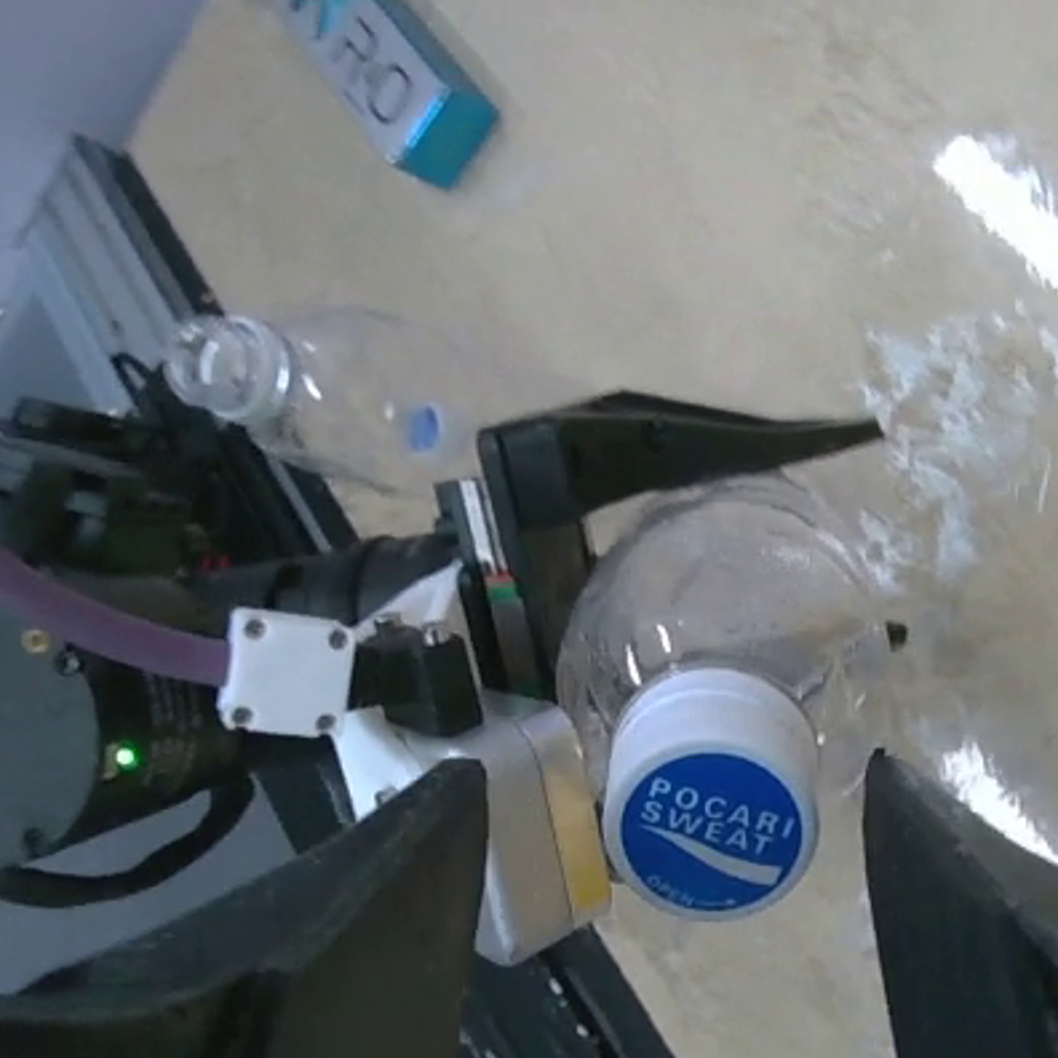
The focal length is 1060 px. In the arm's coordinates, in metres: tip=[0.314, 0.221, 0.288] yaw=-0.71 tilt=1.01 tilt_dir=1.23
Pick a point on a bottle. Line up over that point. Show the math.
Bottle: at (725, 645)
Spot straight below the gripper: (674, 773)
Error right in the picture ≈ -0.007 m, after correcting for the viewing angle (in raw pixels, the point is right of the landing spot)
Error up in the picture ≈ 0.019 m
Picture right, in the arm's axes = (cos(yaw), sin(yaw)) = (cos(-0.71), sin(-0.71)) = (0.758, -0.652)
Picture up, in the arm's axes = (-sin(yaw), cos(yaw)) = (0.652, 0.758)
Move = error right · picture right + error up · picture up = -0.007 · (0.758, -0.652) + 0.019 · (0.652, 0.758) = (0.007, 0.019) m
Goal = tip + move = (0.314, 0.221) + (0.007, 0.019) = (0.321, 0.240) m
Distance to move = √(0.007² + 0.019²) = 0.02025 m
Lined up before moving (within 0.02 m)? 0.02025 ≥ 0.02, so no
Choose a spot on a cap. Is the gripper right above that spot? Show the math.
Cap: at (712, 752)
Spot straight below the gripper: (674, 773)
Error right in the picture ≈ 0.009 m
Error up in the picture ≈ 0.004 m
Picture right, in the arm's axes = (cos(yaw), sin(yaw)) = (cos(-0.71), sin(-0.71)) = (0.758, -0.652)
Picture up, in the arm's axes = (-sin(yaw), cos(yaw)) = (0.652, 0.758)
Move = error right · picture right + error up · picture up = 0.009 · (0.758, -0.652) + 0.004 · (0.652, 0.758) = (0.009, -0.003) m
Goal = tip + move = (0.314, 0.221) + (0.009, -0.003) = (0.323, 0.218) m
Distance to move = √(0.009² + (-0.003)²) = 0.009 m
Lined up (within 0.02 m)? 0.009 < 0.02, so yes
